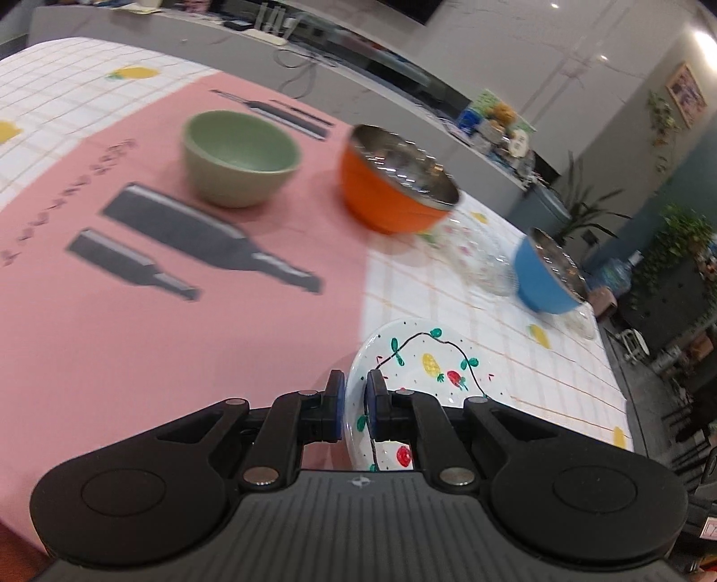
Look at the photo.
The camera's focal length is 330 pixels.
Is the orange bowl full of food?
No
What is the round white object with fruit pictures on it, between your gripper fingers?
A plate
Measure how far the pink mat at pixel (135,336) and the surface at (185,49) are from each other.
159.9 cm.
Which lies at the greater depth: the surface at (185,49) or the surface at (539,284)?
The surface at (185,49).
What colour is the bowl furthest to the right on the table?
Blue
